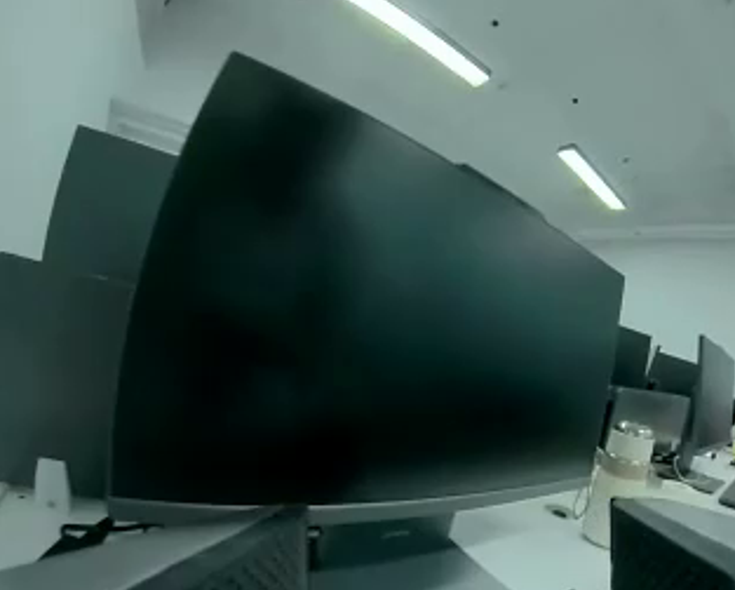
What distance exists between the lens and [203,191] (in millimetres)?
235

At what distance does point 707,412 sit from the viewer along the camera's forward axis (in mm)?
617

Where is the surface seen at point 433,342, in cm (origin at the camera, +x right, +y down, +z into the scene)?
(5.5, 4.0, 29.9)

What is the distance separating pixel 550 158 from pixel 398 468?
4.528m

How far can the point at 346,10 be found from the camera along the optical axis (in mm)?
2702

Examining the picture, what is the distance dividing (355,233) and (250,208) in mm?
77

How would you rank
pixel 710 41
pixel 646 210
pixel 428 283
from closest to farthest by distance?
1. pixel 428 283
2. pixel 710 41
3. pixel 646 210

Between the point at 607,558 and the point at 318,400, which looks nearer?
the point at 318,400

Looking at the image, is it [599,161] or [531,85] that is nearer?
[531,85]

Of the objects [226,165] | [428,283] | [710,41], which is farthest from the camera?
[710,41]

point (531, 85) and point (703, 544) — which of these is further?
point (531, 85)

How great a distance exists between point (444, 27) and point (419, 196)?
3.217m

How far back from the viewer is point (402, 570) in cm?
33.6

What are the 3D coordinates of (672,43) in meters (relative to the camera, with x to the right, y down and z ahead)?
(2.060, -1.999, 1.713)

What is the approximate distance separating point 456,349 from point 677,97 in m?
3.587

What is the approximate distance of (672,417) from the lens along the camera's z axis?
0.957 m

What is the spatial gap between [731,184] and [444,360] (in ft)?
15.602

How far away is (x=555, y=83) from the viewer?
2.721 m

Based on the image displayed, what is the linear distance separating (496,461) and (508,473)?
0.027 meters

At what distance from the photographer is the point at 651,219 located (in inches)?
144.38

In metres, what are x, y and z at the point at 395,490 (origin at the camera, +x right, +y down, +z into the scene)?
(0.017, 0.166, 0.281)

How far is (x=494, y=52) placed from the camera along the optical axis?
8.794 ft

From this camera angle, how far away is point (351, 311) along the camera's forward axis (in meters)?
0.272
